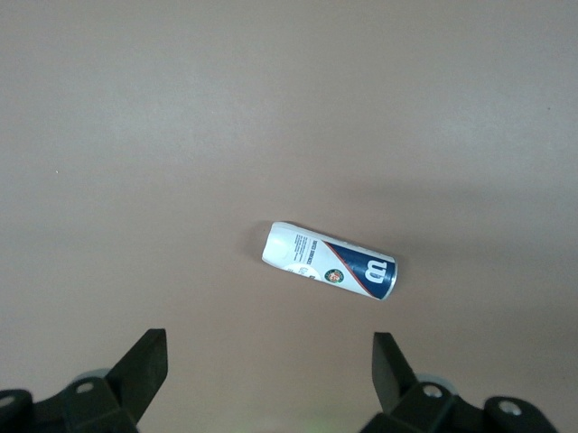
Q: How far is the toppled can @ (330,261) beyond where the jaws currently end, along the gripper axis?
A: around 37.9 cm
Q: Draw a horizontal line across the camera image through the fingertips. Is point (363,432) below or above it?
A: below
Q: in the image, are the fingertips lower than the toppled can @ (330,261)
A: yes
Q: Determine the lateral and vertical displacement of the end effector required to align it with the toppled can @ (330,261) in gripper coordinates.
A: 6.9 cm right, 3.5 cm down
